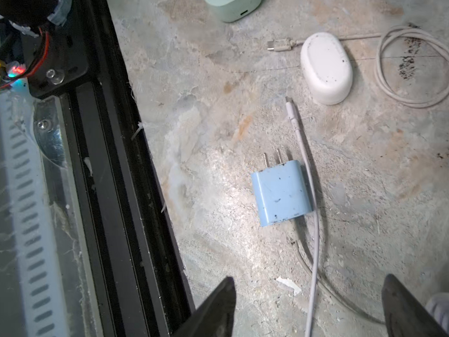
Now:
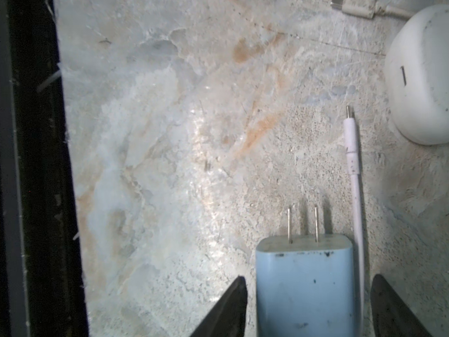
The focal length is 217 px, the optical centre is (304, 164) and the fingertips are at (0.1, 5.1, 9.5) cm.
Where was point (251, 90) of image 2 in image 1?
[236, 106]
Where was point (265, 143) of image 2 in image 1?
[249, 129]
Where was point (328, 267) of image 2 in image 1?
[285, 170]
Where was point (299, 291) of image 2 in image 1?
[273, 185]
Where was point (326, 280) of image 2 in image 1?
[285, 176]
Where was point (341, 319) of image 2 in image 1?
[296, 193]
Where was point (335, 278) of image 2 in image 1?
[289, 174]
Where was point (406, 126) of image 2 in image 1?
[318, 98]
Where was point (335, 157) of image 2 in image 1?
[288, 126]
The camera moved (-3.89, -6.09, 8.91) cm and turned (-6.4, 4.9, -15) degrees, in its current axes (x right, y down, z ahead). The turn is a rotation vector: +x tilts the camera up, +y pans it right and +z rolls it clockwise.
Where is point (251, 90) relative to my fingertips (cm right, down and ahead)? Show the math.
Same point in image 1: (236, 106)
Lens distortion: small
Without the rotation = (236, 106) rotated by (6.4, -4.9, 15) degrees = (234, 58)
Shift in y = 58 − 90 = -32 px
Pixels from centre = 58 − 164 = -106 px
Depth = (focal length × move down − pixels from centre × move ahead) / shift = (217 × (-6.09) − (-106) × 8.91) / (-32) = (-1321.53 − (-944.46)) / (-32) = -377.07 / (-32) = 11.8 cm
Right of the camera ≈ -2.9 cm
Down from the camera ≈ -3.7 cm
Offset = (right, down, depth) − fingertips = (-2.9, -3.7, 11.8) − (0.1, 5.1, 9.5) = (-3.0, -8.8, 2.3) cm
Between the fingers? no
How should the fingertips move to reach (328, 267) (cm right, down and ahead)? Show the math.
Same point in image 1: (285, 170)
Lens distortion: small
Without the rotation = (285, 170) rotated by (6.4, -4.9, 15) degrees = (268, 138)
Shift in y = 138 − 267 = -129 px
Pixels from centre = 138 − 164 = -26 px
Depth = (focal length × move down − pixels from centre × move ahead) / shift = (217 × (-6.09) − (-26) × 8.91) / (-129) = (-1321.53 − (-231.66)) / (-129) = -1089.87 / (-129) = 8.4 cm
Right of the camera ≈ 1.0 cm
Down from the camera ≈ 3.8 cm
Offset = (right, down, depth) − fingertips = (1.0, 3.8, 8.4) − (0.1, 5.1, 9.5) = (0.9, -1.3, -1.1) cm
Between the fingers? maybe
